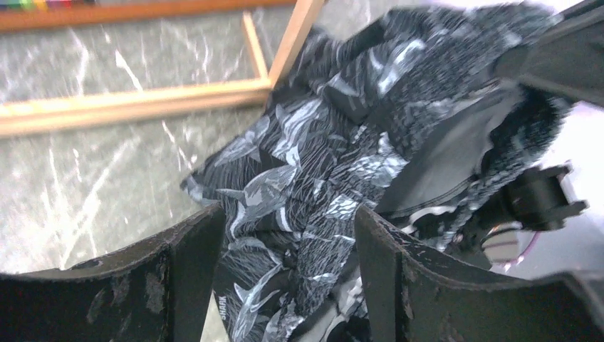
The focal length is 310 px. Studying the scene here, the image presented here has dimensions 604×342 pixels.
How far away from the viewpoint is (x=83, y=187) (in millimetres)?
341

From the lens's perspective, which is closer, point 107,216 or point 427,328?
point 427,328

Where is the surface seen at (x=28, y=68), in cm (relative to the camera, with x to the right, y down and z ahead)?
(-32.3, -12.4, 36.0)

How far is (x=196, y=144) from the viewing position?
0.400 m

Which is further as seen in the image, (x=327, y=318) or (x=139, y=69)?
(x=139, y=69)

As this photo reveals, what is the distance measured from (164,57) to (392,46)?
1.139ft

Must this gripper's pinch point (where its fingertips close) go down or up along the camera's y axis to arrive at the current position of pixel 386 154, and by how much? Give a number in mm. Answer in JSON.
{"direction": "up", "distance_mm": 29}

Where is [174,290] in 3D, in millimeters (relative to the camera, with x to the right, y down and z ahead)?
(-38, 35, 91)

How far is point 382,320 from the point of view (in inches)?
3.93

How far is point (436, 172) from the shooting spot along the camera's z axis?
0.620 ft

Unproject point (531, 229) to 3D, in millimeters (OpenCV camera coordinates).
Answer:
(317, 77, 418)

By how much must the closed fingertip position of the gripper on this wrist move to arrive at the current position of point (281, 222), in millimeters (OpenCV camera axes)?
(-10, 23, 103)

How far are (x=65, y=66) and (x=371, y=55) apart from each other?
383 mm

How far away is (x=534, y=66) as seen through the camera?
14.0 centimetres

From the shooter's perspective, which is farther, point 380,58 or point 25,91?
point 25,91

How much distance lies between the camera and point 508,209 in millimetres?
446

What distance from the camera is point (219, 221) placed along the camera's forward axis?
14.0cm

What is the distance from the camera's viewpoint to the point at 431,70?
164mm

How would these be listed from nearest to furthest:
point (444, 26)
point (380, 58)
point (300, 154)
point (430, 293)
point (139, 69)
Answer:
1. point (430, 293)
2. point (444, 26)
3. point (380, 58)
4. point (300, 154)
5. point (139, 69)

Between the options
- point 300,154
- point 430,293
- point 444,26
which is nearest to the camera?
point 430,293

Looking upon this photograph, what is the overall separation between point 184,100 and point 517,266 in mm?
587

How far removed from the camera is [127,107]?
1.151ft

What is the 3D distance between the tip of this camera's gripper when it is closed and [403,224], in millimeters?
97

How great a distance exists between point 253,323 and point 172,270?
9.31 inches

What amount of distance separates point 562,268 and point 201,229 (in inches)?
27.32

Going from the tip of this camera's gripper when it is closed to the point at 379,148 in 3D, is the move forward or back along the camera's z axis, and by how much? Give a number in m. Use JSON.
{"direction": "forward", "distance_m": 0.044}

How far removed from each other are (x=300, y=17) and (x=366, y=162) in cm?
18.5
